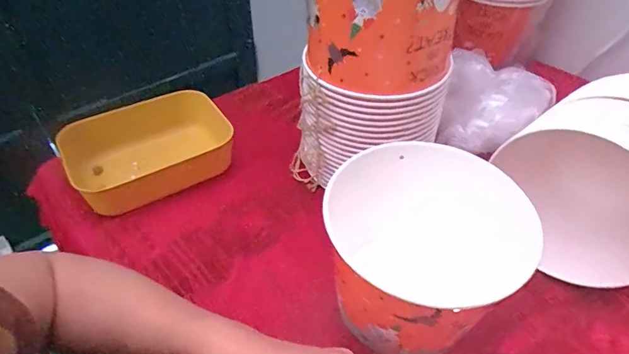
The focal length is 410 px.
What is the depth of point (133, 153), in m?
0.498
